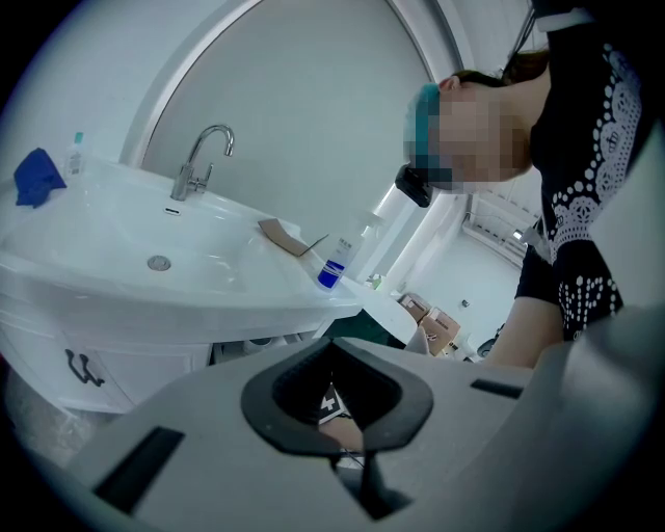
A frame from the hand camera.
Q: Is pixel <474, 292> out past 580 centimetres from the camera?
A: no
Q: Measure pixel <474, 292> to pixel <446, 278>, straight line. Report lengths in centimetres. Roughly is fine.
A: It comes to 77 centimetres.
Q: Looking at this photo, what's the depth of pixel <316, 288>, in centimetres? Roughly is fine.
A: Pixel <316, 288> sits about 42 centimetres away.
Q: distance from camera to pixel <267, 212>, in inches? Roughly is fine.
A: 32 inches, roughly.
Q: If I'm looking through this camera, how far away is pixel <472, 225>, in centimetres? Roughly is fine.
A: 299 centimetres.
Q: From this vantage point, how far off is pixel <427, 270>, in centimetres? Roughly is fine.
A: That's 309 centimetres.
